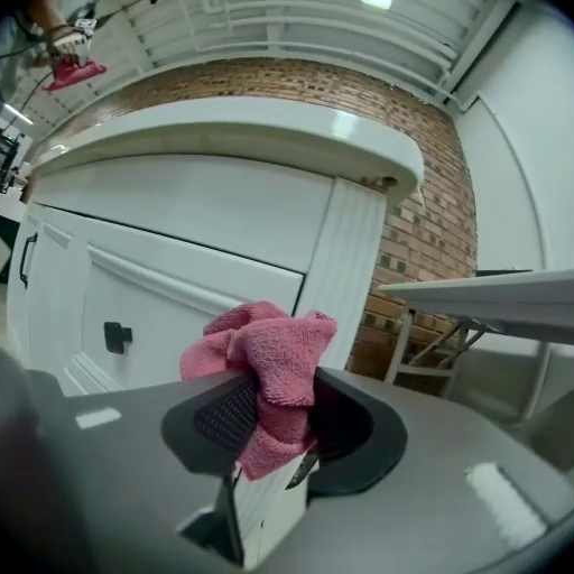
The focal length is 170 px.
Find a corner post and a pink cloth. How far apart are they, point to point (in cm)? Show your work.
Corner post: at (336, 280), depth: about 12.5 cm
Pink cloth: at (268, 369), depth: about 8.3 cm
Gap in the image plane: about 6.7 cm
Depth gap = 12.5 - 8.3 = 4.2 cm
Straight-line distance = sqrt(gap in the image plane^2 + depth gap^2) = sqrt(6.7^2 + 4.2^2) = 7.9 cm
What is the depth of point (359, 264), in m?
0.125
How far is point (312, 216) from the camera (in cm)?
13.1
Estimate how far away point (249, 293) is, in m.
0.125
